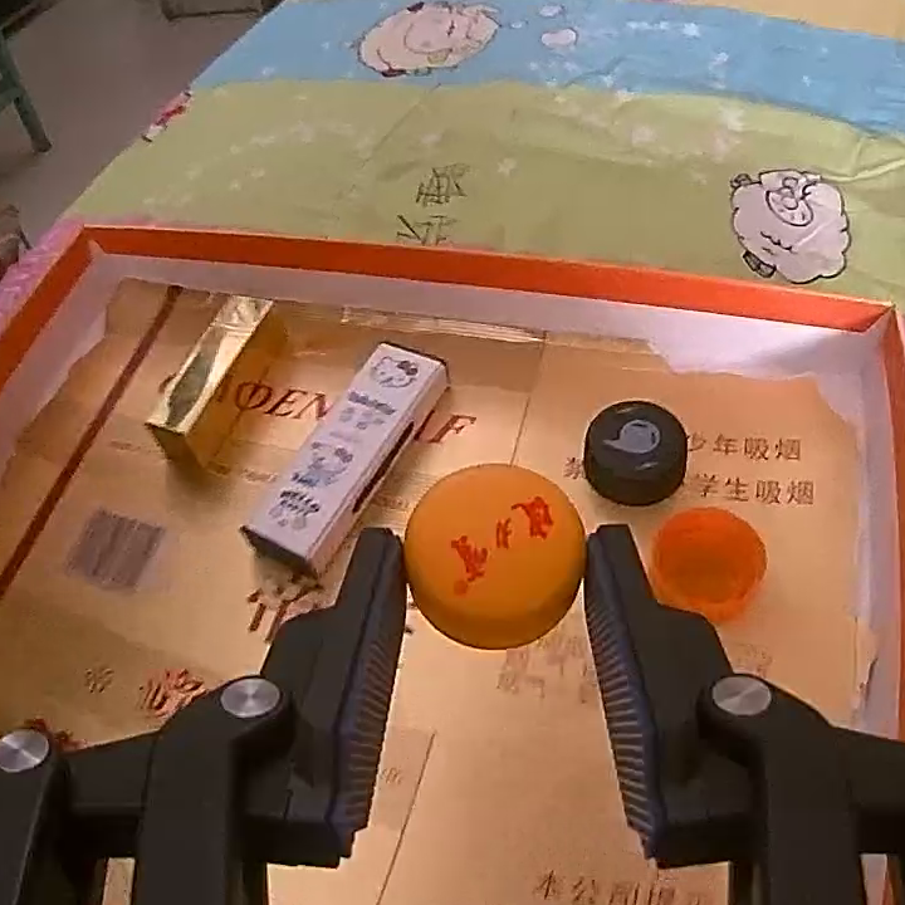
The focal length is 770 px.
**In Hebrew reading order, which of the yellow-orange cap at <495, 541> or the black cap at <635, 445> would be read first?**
The black cap

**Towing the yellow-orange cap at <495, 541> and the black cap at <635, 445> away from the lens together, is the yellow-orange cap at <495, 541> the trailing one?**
Yes

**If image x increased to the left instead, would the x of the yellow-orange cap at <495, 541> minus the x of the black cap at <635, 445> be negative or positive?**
Positive

